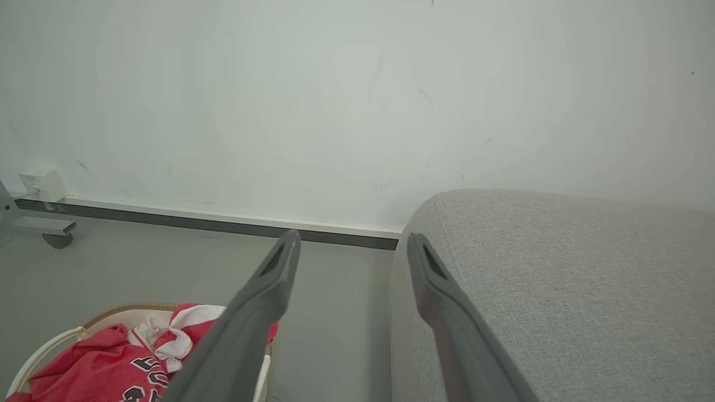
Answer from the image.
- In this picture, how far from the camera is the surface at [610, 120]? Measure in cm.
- Around 55.8 cm
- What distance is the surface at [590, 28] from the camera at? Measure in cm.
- Around 47.1 cm
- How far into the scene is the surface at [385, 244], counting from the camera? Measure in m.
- Around 0.800 m
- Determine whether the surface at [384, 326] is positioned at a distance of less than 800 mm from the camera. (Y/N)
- Y
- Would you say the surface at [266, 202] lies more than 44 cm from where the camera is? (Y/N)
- Y
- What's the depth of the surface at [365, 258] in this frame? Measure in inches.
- Around 30.5 in
